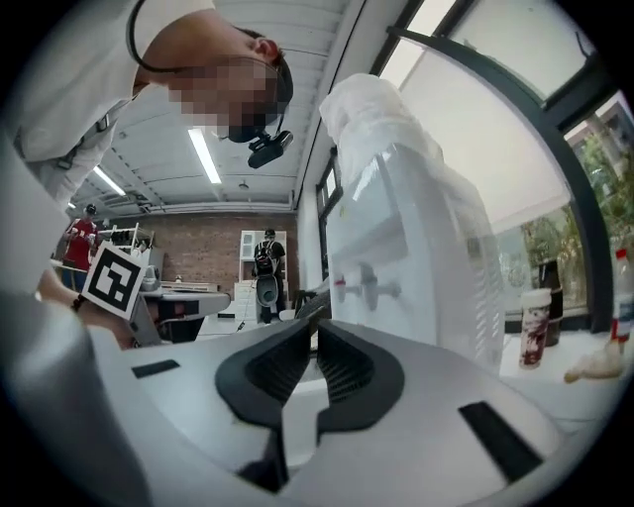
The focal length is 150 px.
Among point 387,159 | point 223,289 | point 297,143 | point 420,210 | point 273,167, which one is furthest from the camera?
point 223,289

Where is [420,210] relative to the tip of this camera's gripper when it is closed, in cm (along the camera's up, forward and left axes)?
(9.5, 3.2, -11.7)

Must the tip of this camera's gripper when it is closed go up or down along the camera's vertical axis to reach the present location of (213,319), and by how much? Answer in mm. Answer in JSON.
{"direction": "down", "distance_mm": 1398}

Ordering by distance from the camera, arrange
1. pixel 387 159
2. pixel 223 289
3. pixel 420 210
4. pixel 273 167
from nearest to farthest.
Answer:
pixel 420 210 → pixel 387 159 → pixel 273 167 → pixel 223 289

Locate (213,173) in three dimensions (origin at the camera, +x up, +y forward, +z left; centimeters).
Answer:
(128.9, 206.6, 174.2)

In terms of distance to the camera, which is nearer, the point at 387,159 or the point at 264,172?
the point at 387,159

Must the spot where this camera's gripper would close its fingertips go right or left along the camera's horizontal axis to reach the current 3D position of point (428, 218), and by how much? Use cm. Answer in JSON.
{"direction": "right", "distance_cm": 12.5}

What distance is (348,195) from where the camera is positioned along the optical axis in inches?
11.80

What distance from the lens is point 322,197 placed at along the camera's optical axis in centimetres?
273.2

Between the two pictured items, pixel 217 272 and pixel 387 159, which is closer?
pixel 387 159

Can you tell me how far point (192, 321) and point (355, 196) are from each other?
345 millimetres

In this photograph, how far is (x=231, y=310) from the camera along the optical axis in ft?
9.096

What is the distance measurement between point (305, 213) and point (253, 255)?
1.432 m

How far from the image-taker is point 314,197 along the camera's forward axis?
274.5cm

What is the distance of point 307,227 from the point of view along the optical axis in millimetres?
2568

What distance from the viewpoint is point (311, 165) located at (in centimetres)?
230.5

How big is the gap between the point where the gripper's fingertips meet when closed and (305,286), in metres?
2.543

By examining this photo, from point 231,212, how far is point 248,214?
0.434m

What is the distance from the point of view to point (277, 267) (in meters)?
2.156

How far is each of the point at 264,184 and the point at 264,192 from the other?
0.304 m

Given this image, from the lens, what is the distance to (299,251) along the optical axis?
3.304 meters

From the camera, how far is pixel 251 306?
99.23 inches

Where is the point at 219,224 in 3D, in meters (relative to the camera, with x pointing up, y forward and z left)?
(0.628, 3.212, 2.350)

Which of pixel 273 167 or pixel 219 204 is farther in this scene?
pixel 219 204

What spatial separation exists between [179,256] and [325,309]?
3.966 metres

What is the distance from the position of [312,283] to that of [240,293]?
1392mm

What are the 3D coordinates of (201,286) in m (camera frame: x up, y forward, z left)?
(-0.789, 2.734, 2.502)
